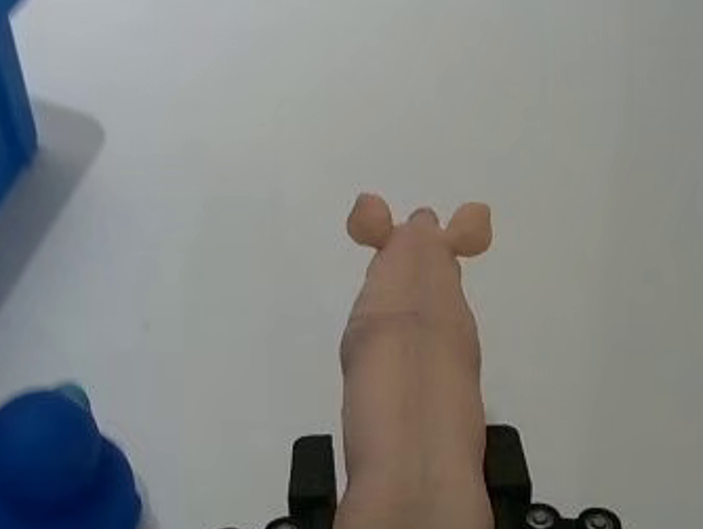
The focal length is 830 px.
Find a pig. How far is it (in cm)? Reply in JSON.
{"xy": [407, 401], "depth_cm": 15.8}
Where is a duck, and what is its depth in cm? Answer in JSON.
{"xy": [38, 506], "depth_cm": 18.7}
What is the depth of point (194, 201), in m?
0.29
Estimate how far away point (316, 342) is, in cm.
26.4
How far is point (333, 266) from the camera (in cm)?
28.4
